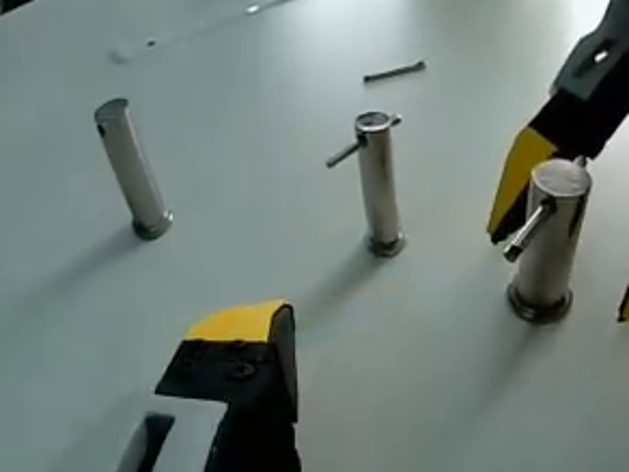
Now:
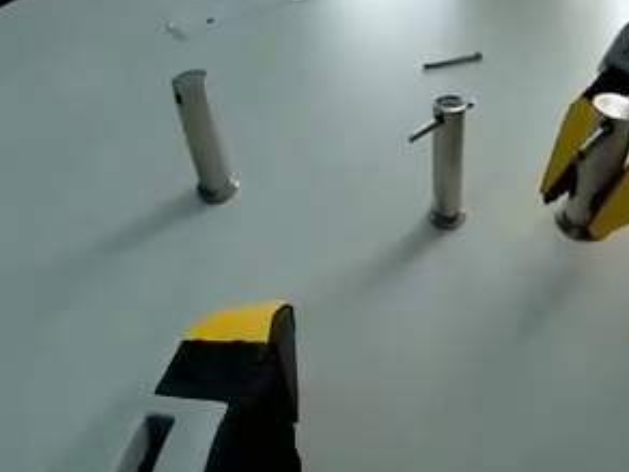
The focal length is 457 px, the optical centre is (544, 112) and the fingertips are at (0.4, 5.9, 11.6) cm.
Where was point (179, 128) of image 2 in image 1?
[107, 161]
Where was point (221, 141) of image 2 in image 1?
[149, 173]
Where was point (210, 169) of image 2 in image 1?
[141, 203]
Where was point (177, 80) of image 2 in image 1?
[100, 111]
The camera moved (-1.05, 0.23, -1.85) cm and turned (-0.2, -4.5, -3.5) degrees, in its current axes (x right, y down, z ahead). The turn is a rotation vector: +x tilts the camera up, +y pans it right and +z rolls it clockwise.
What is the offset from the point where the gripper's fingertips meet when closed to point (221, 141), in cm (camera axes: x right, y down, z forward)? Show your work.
In image 1: (149, 173)
Lens distortion: too large to triangulate
Estimated depth: about 18.1 cm
Right of the camera: about -15.8 cm
Down from the camera: about 1.4 cm
Offset = (right, down, depth) - fingertips = (-15.8, 1.4, 18.1) - (0.4, 5.9, 11.6) = (-16.2, -4.5, 6.5) cm
Is that point where the fingertips would close? no
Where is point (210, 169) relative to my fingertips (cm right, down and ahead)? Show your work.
In image 1: (141, 203)
Lens distortion: too large to triangulate
Estimated depth: about 17.6 cm
Right of the camera: about -16.2 cm
Down from the camera: about 2.7 cm
Offset = (right, down, depth) - fingertips = (-16.2, 2.7, 17.6) - (0.4, 5.9, 11.6) = (-16.6, -3.2, 6.0) cm
Is that point where the fingertips would close? no
